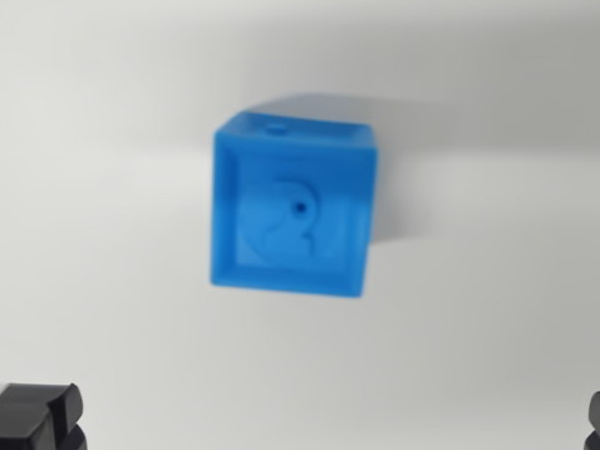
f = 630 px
(1) How much extra depth does the point at (x=44, y=42) have over the point at (x=344, y=208), in centimetres? Number only.
Solution: 4.4
(2) I'd like the distance from the camera to the point at (x=314, y=380). Give it in centimetres. Number only.
Solution: 28.9
(3) i need the depth for the point at (x=388, y=231)
Give it in centimetres. Number only.
Solution: 26.7
(4) Looking at this photo, what's the depth of the point at (x=107, y=368), in centimetres? Number only.
Solution: 29.5
(5) how far away is the point at (x=586, y=414) from the camera in this shot
Give it in centimetres. Number only.
Solution: 28.1
(6) Taking depth into account, what's the distance between the point at (x=44, y=42) and the point at (x=246, y=314), in centimetres? Number only.
Solution: 13.6
(7) What is the Euclidean distance between the point at (x=388, y=231) and the point at (x=314, y=380), in centimetres? Number only.
Solution: 7.8
(8) Tell me the distance from the camera to the point at (x=246, y=314). Give it in centimetres. Number only.
Solution: 28.3
